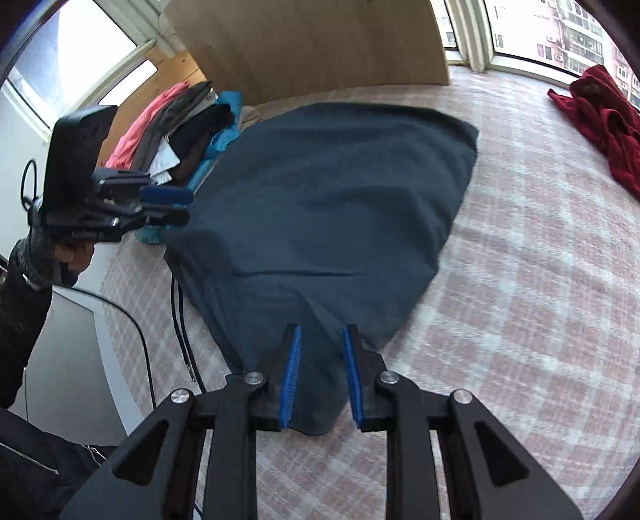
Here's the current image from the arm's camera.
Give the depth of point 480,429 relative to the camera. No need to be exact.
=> 5 centimetres from the camera.
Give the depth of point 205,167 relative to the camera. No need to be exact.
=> 32 centimetres from the camera.
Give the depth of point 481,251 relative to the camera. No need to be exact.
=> 15 centimetres from the camera.
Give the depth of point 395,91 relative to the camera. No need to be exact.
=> 27 centimetres from the camera.
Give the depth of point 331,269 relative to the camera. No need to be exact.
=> 16 centimetres from the camera.
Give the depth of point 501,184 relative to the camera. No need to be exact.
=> 16 centimetres from the camera.
